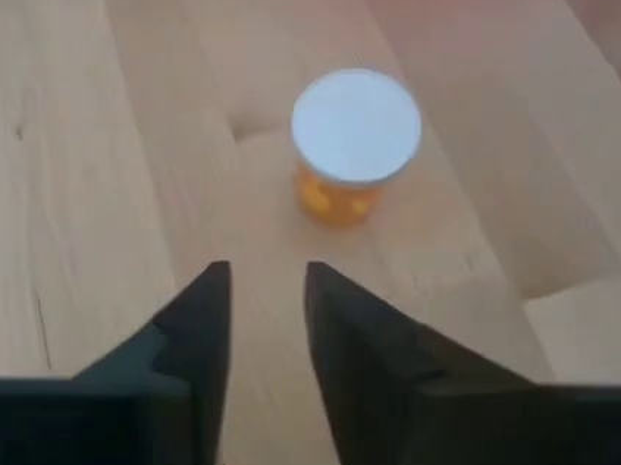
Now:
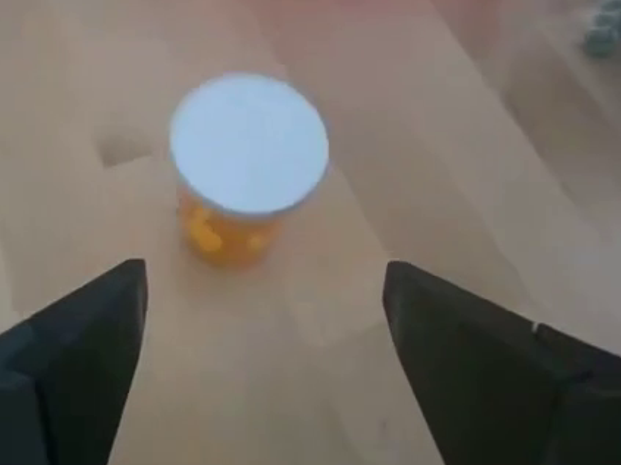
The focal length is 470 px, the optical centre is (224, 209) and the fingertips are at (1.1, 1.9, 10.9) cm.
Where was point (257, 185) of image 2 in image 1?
[358, 158]
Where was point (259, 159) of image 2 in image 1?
[361, 139]
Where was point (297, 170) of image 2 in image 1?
[392, 148]
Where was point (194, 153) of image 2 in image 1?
[310, 134]
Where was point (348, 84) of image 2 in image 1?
[454, 63]
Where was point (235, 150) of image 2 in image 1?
[342, 132]
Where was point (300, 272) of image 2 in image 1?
[396, 231]
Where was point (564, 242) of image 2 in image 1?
out of view
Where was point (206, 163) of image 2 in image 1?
[319, 142]
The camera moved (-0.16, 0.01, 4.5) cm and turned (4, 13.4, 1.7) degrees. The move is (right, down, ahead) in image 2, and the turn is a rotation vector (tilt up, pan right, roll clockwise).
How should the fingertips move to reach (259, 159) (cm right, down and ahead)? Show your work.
In image 1: (361, 139)
Lens distortion: small, but the point shifts too little to triangulate reliably
Depth ≈ 13.2 cm
Right of the camera = (x - centre x) * depth / focal length = (259 - 224) * 13.2 / 470 = 1.0 cm
Down from the camera = (y - centre y) * depth / focal length = (159 - 209) * 13.2 / 470 = -1.4 cm
Offset = (right, down, depth) - fingertips = (1.0, -1.4, 13.2) - (1.1, 1.9, 10.9) = (-0.1, -3.3, 2.3) cm
Would the fingertips close on that exact spot? no
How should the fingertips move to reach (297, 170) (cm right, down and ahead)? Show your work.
In image 1: (392, 148)
Lens distortion: small
Without the rotation = (392, 148) rotated by (-4, -13.4, -1.7) degrees = (274, 180)
Shift in x = 274 - 297 = -23 px
Pixels from centre = 274 - 224 = 50 px
Depth = (focal length * move right - pixels from centre * move ahead) / shift = (470 * (-0.16) - 50 * 4.5) / (-23) = (-75.2 - 225) / (-23) = -300.2 / (-23) = 13.1 cm
Right of the camera = (x - centre x) * depth / focal length = (297 - 224) * 13.1 / 470 = 2.0 cm
Down from the camera = (y - centre y) * depth / focal length = (170 - 209) * 13.1 / 470 = -1.1 cm
Offset = (right, down, depth) - fingertips = (2.0, -1.1, 13.1) - (1.1, 1.9, 10.9) = (0.9, -3.0, 2.2) cm
Would the fingertips close on that exact spot? no
